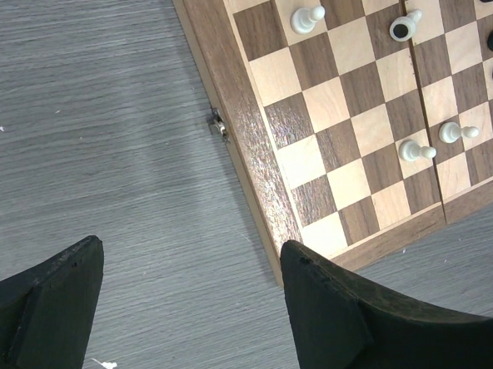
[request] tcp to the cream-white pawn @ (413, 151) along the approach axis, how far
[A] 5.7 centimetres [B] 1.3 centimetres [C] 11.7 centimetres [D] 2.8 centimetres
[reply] C
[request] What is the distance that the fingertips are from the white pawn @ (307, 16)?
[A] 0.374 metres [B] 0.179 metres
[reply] B
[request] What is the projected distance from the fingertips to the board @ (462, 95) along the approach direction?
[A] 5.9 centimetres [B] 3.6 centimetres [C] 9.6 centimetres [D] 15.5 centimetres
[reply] D
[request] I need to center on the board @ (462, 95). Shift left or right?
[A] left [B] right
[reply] B
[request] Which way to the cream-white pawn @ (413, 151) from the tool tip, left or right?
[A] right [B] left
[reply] A
